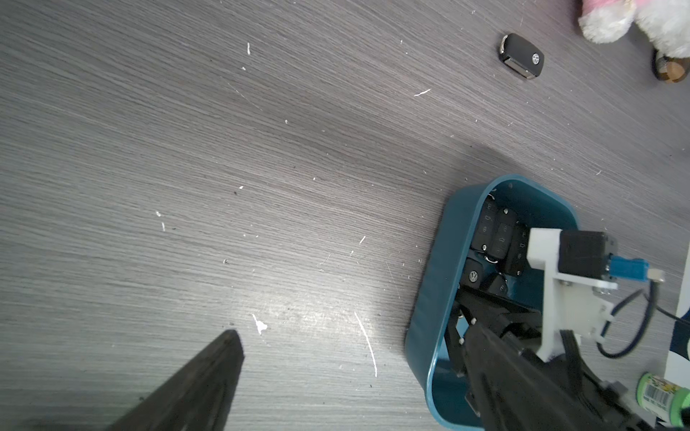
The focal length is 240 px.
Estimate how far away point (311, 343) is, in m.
0.250
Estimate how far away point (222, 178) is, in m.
0.219
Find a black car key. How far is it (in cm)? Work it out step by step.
Location: (487, 225)
Edges: (478, 251), (494, 201)
Size in the image = sqrt((494 - 478)^2 + (251 - 201)^2) = 52 px
Physical size ≈ 6.0 cm
Distance = focal length * physical size / size in the image = 240 * 6.0 / 52 = 27.7 cm
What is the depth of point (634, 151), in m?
0.416
